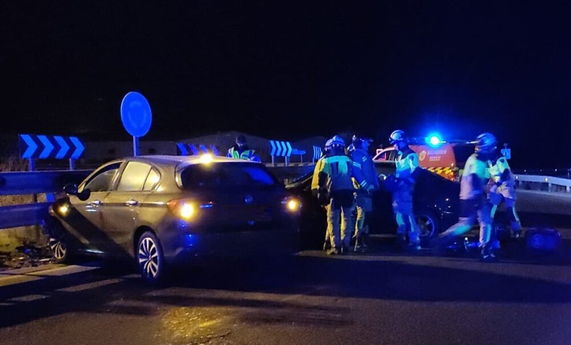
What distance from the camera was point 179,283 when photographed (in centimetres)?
767

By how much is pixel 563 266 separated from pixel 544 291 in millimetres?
1564

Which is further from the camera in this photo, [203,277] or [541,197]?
[541,197]

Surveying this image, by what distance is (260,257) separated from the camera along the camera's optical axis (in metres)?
7.64

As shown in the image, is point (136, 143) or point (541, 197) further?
point (541, 197)

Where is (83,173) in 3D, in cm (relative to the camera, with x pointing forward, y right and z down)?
(1045, -334, 1)

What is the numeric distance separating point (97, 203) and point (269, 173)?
2.31 metres

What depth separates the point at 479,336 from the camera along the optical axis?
532 cm

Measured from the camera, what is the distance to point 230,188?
751 cm

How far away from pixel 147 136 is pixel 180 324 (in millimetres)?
41736

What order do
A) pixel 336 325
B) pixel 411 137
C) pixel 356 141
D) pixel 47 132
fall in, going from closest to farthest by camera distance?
pixel 336 325 < pixel 356 141 < pixel 411 137 < pixel 47 132

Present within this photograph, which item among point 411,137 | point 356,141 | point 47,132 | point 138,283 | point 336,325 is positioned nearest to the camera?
point 336,325

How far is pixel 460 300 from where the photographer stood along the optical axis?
257 inches

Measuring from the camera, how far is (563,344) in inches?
200

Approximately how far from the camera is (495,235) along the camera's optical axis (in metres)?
9.80

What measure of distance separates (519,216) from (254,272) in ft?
26.2

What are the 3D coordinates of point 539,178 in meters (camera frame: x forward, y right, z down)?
(23.97, 9.67, 0.23)

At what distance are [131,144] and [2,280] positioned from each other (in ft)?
102

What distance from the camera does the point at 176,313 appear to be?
20.4 ft

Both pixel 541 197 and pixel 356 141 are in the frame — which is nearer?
pixel 356 141

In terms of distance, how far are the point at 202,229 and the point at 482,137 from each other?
4.11 meters

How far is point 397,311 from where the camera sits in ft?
20.2

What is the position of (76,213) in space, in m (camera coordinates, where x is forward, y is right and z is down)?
(8.58, -2.84, 0.56)
